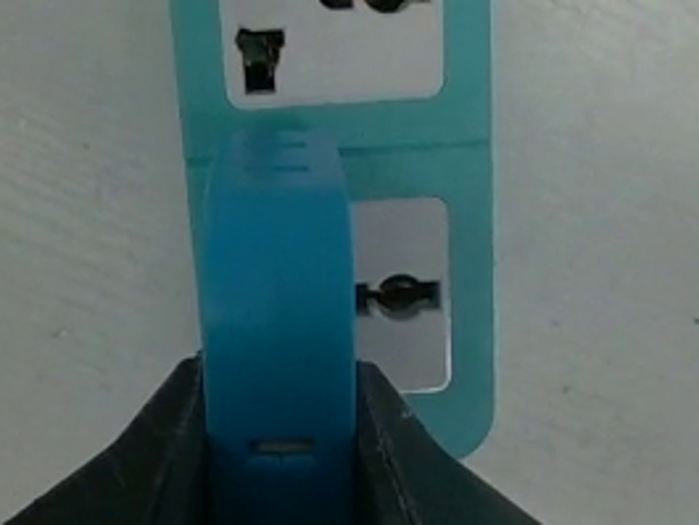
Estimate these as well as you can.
pixel column 164, row 444 distance from viewpoint:
107 mm.
larger camera distance pixel column 104, row 502 or pixel column 291, row 391:
Pixel column 291, row 391.
d(pixel column 618, row 75, pixel column 291, row 391):
109 mm.
range offset pixel column 618, row 75 behind pixel column 362, row 201:
29 mm.
